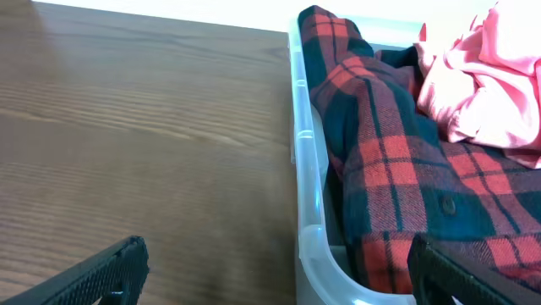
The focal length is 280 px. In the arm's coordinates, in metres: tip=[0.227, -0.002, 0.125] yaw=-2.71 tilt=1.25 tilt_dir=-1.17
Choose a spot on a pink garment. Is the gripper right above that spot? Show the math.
Pink garment: pixel (490, 77)
Going straight down, the gripper lands: below the picture
Gap right in the picture ≈ 0.139 m
Gap up in the picture ≈ 0.115 m
Picture right, in the arm's axes = (cos(yaw), sin(yaw)) = (cos(-2.71), sin(-2.71)) = (-0.908, -0.418)
Picture up, in the arm's axes = (-sin(yaw), cos(yaw)) = (0.418, -0.908)
Move = gap right · picture right + gap up · picture up = 0.139 · (-0.908, -0.418) + 0.115 · (0.418, -0.908) = (-0.078, -0.163) m
Target = tip + move = (0.227, -0.002) + (-0.078, -0.163) = (0.149, -0.165) m
Length of the move = √((-0.078)² + (-0.163)²) = 0.181 m
Lined up (within 0.02 m)? 0.181 ≥ 0.02, so no
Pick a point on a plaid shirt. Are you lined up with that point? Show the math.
Plaid shirt: pixel (397, 161)
Going straight down, the gripper lands: below the picture
Gap right in the picture ≈ 0.070 m
Gap up in the picture ≈ 0.058 m
Picture right, in the arm's axes = (cos(yaw), sin(yaw)) = (cos(-2.71), sin(-2.71)) = (-0.908, -0.418)
Picture up, in the arm's axes = (-sin(yaw), cos(yaw)) = (0.418, -0.908)
Move = gap right · picture right + gap up · picture up = 0.070 · (-0.908, -0.418) + 0.058 · (0.418, -0.908) = (-0.039, -0.082) m
Target = tip + move = (0.227, -0.002) + (-0.039, -0.082) = (0.188, -0.084) m
Length of the move = √((-0.039)² + (-0.082)²) = 0.091 m
Lined up (within 0.02 m)? 0.091 ≥ 0.02, so no
